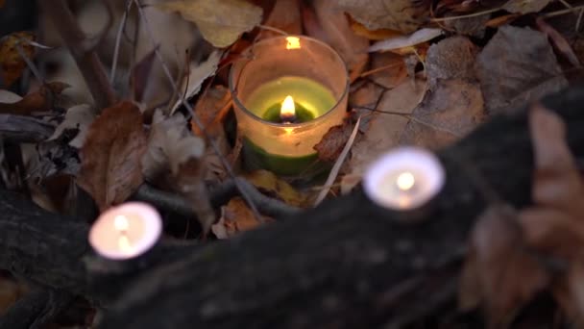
Query: How much distance separates the camera from the spot at pixel column 340, row 167?
Result: approximately 64.1 cm
Query: At what distance from the camera does the small white candle at column 404, row 178 appear?
Result: approximately 47.0 cm
Query: Now determine: the brown leaf at column 499, row 266 or the twig at column 215, row 198, which is farther from the camera?
Result: the twig
Query: At what distance from the camera does the dry fallen leaf at column 178, row 164 appear?
Result: approximately 54.7 cm
Query: Quick sanity check: the spot at pixel column 530, row 253 more than 100 cm out from the camera?
Result: no
Query: The spot at pixel column 489, row 234 is how far from the camera?
Result: approximately 44.4 cm
Query: Tell me how far into the scene the spot at pixel column 552, row 201 sits, measured from the camera.
Result: approximately 44.9 cm
